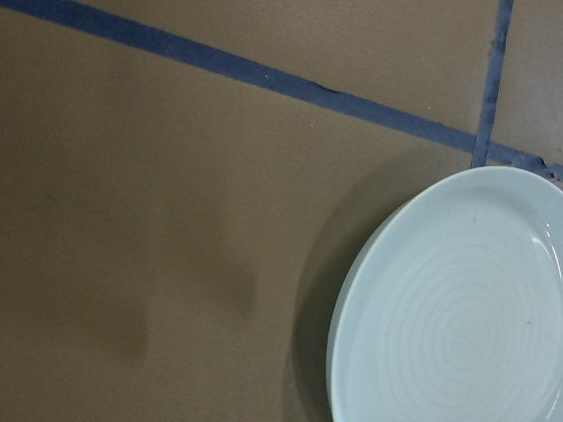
I need to know which is nearer the camera, the spot at pixel x=268, y=263 or the spot at pixel x=46, y=32. The spot at pixel x=46, y=32.
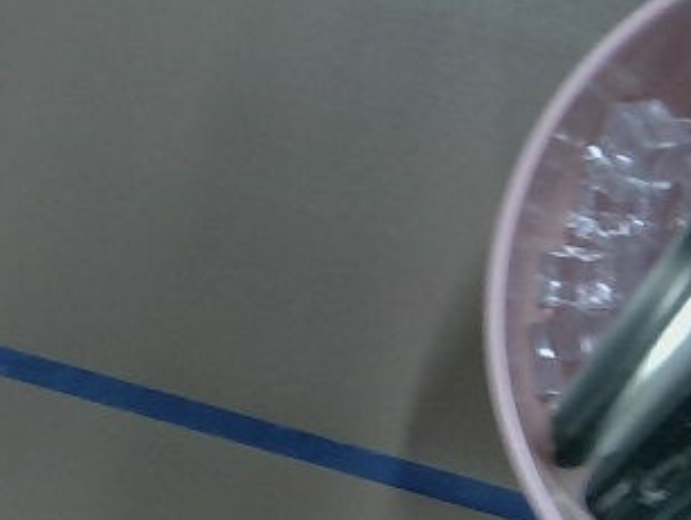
I need to know which is nearer the camera, the spot at pixel x=91, y=208 or the spot at pixel x=671, y=284. The spot at pixel x=671, y=284.
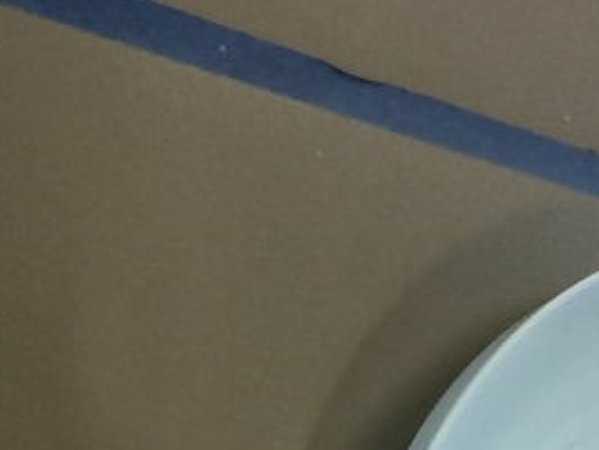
I need to know which is nearer the camera, the spot at pixel x=423, y=289 or the spot at pixel x=103, y=218. The spot at pixel x=103, y=218.
